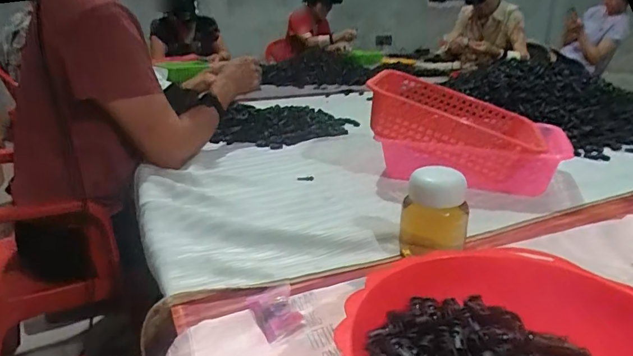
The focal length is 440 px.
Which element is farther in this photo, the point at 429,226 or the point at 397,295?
the point at 429,226

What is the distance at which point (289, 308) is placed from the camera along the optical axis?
0.416m

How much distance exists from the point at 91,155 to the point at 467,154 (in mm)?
644

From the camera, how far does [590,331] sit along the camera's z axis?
35.3 centimetres

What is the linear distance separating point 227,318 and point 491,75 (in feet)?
3.399

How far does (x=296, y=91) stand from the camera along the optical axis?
156.3 cm

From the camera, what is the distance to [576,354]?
13.17 inches

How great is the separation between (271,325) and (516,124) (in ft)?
2.055

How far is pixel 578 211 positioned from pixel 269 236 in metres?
0.447

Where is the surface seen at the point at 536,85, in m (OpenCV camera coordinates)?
(0.569, -0.239, 1.127)

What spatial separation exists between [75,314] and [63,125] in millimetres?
654

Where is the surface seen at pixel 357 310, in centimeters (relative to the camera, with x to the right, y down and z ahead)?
(3.0, 9.9, 32.6)

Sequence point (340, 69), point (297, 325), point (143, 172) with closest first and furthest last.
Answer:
point (297, 325) → point (143, 172) → point (340, 69)

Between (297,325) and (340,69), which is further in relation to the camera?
(340,69)

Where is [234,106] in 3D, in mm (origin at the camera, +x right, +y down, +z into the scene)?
(-200, -176, 1071)

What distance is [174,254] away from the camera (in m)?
0.532

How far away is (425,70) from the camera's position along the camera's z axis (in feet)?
7.335

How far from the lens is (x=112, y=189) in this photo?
30.78 inches

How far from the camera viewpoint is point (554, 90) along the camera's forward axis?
1114 millimetres

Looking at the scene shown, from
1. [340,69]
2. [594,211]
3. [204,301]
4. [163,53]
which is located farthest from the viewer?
[163,53]

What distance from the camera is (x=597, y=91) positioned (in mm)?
1124

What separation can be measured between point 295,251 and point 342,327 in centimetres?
23.5

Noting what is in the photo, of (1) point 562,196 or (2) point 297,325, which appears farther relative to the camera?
(1) point 562,196
